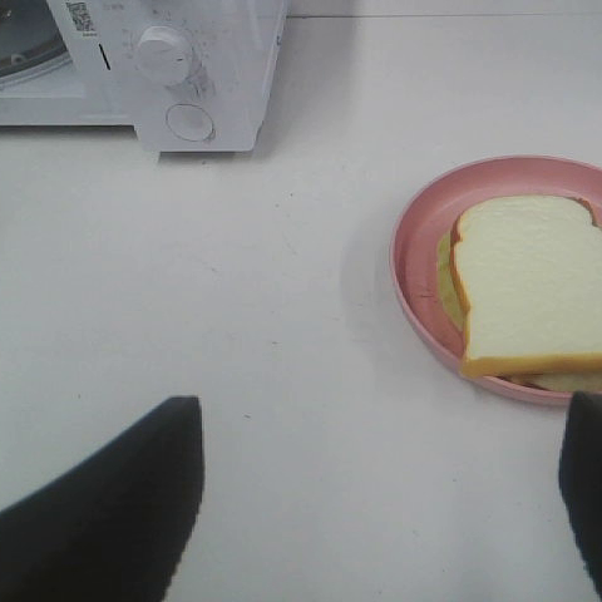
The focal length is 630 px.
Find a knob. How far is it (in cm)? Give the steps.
Location: (166, 59)
Endpoints: (154, 81), (179, 31)
Span in pixels = √((179 - 154)² + (81 - 31)²) = 56 px
Physical span ≈ 4.0 cm
Distance from the camera = focal length × physical span / span in pixels = 630 × 4.0 / 56 = 45.0 cm
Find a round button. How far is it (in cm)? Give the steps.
Location: (188, 122)
Endpoints: (167, 122), (212, 122)
Span in pixels = 212 - 167 = 45 px
Physical span ≈ 3.6 cm
Distance from the camera = focal length × physical span / span in pixels = 630 × 3.6 / 45 = 50.4 cm
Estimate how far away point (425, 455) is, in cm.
36.6
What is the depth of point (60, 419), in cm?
38.6
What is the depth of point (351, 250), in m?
0.471
